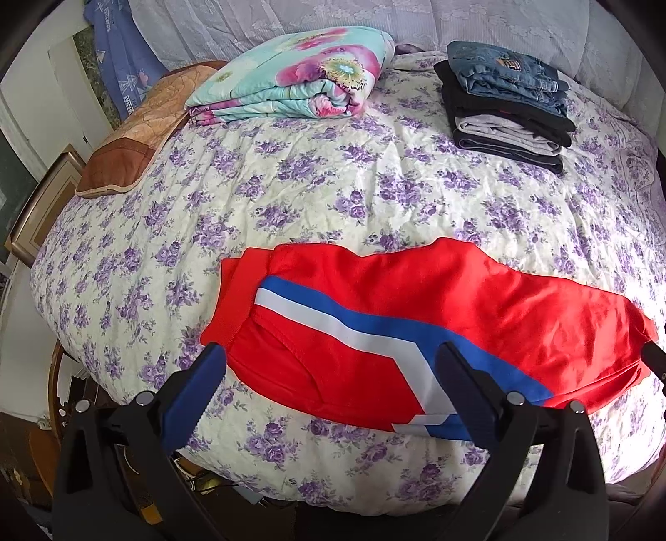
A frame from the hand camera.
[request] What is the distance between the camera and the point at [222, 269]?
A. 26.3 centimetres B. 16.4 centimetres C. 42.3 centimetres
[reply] A.
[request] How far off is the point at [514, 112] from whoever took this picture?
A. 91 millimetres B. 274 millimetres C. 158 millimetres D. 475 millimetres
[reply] B.
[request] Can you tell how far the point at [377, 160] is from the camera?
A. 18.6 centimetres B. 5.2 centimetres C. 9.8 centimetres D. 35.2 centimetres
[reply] D.
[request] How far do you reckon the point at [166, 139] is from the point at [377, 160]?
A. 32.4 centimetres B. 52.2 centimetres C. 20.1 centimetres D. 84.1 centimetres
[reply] B.
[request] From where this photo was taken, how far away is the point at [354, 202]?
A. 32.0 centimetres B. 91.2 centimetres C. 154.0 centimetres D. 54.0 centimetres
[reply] A.
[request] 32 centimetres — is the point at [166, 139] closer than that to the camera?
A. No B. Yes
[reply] A.
